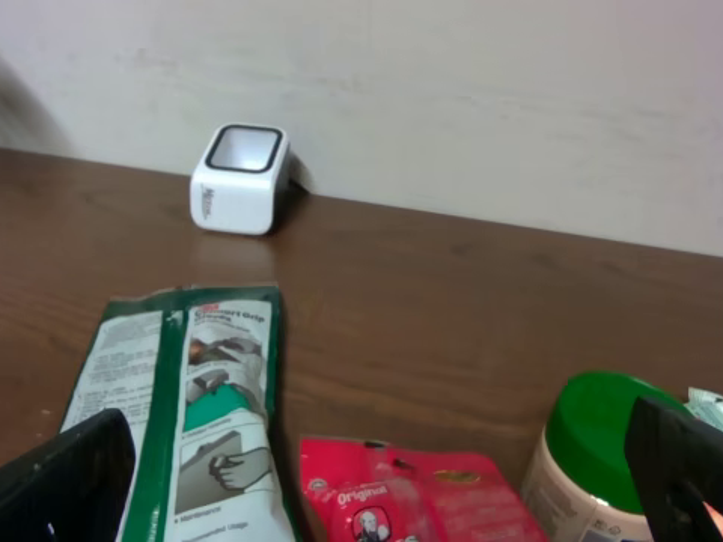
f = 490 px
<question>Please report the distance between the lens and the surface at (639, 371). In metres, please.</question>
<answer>It's 0.382 m away.</answer>
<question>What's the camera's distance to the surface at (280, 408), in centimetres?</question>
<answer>Roughly 32.2 cm from the viewpoint.</answer>
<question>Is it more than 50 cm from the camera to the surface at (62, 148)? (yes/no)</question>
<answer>Yes.</answer>
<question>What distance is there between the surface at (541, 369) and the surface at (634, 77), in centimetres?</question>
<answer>It comes to 33.9 cm.</answer>
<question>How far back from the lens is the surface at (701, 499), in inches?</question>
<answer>2.9 in or so.</answer>
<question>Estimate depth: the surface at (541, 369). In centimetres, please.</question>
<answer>The depth is 37.5 cm.</answer>
